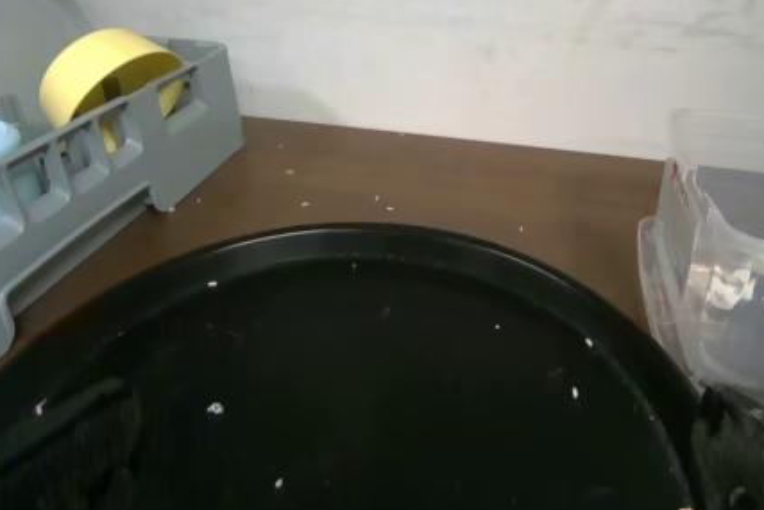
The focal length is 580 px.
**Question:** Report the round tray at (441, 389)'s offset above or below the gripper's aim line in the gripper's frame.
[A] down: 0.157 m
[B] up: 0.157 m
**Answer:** [A] down: 0.157 m

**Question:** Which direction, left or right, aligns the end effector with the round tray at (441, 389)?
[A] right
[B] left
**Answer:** [A] right

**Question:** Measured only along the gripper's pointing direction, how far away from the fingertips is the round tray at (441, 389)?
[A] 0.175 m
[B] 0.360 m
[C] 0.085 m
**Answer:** [A] 0.175 m

